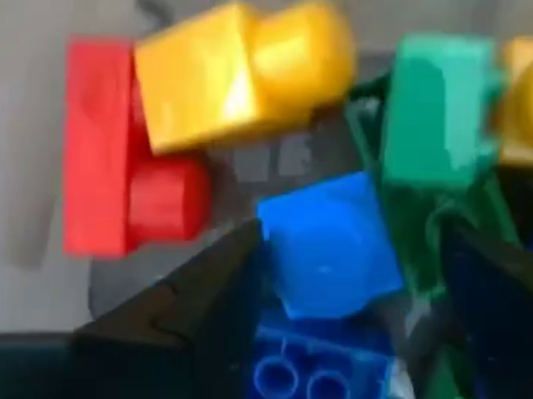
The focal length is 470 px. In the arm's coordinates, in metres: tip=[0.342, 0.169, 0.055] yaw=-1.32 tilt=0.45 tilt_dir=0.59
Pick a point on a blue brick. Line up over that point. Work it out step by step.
Blue brick: at (327, 245)
Where the gripper would land: (351, 235)
Error right in the image ≈ -0.005 m
Error up in the image ≈ -0.002 m
Image right, in the arm's axes = (cos(yaw), sin(yaw)) = (cos(-1.32), sin(-1.32)) = (0.248, -0.969)
Image up, in the arm's axes = (-sin(yaw), cos(yaw)) = (0.969, 0.248)
Move = error right · image right + error up · image up = -0.005 · (0.248, -0.969) + (-0.002) · (0.969, 0.248) = (-0.003, 0.004) m
Goal = tip + move = (0.342, 0.169) + (-0.003, 0.004) = (0.339, 0.173) m
Distance to move = √((-0.003)² + 0.004²) = 0.005 m
Lined up before moving (within 0.02 m)? 0.005 < 0.02, so yes
